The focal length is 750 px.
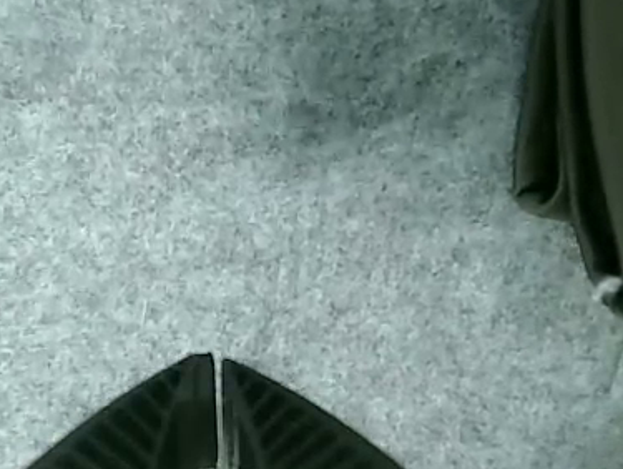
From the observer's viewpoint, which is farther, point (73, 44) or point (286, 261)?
point (286, 261)

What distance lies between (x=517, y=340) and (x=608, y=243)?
31mm

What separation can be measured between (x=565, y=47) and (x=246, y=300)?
3.55 inches

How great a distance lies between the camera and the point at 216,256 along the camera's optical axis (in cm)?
17.7

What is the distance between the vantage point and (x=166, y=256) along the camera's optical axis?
0.176 m

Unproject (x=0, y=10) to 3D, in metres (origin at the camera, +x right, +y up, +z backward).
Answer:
(-0.065, 0.047, -0.155)

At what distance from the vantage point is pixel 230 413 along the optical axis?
0.121 metres

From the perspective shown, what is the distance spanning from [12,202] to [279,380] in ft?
0.257

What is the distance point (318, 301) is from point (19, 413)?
0.083 meters

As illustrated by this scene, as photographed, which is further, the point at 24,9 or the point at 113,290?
the point at 113,290

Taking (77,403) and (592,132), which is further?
(77,403)

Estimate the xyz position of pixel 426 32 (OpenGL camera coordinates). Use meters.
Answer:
(0.024, 0.043, -0.163)

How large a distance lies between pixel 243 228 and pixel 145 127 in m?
0.032

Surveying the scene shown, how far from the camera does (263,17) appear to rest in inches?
6.28

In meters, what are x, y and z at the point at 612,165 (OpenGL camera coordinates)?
(0.066, 0.015, -0.170)

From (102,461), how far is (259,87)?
0.091m

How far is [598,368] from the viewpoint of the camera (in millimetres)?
195

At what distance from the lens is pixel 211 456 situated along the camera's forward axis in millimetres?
122

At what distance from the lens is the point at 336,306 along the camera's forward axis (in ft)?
0.601

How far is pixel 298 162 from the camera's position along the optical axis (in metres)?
0.171

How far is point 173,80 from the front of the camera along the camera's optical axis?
0.533 ft
